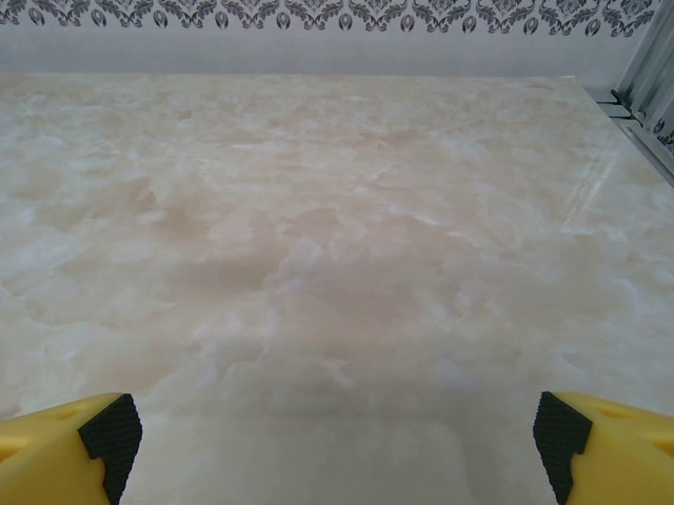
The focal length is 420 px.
dist the frame post at (648, 63) to pixel (78, 137): 52.8 centimetres.
distance between pixel (629, 221) and pixel (466, 82): 21.4 centimetres.
the frame post at (648, 63)/pixel (303, 160) closer to camera: Pixel (303, 160).
pixel (78, 137) distance from lens: 32.8 centimetres.
